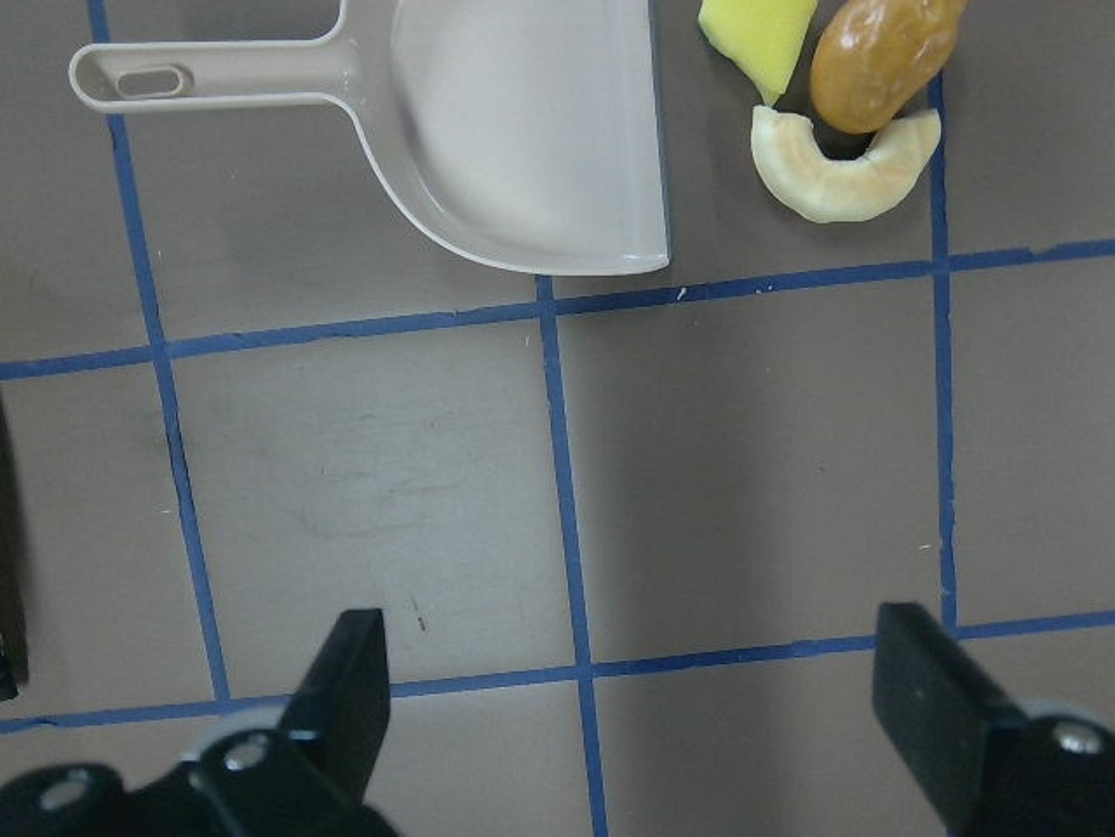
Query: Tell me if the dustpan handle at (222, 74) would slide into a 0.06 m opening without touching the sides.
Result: yep
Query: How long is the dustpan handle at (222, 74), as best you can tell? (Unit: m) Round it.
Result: 0.14 m
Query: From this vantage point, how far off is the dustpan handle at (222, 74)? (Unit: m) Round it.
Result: 0.40 m
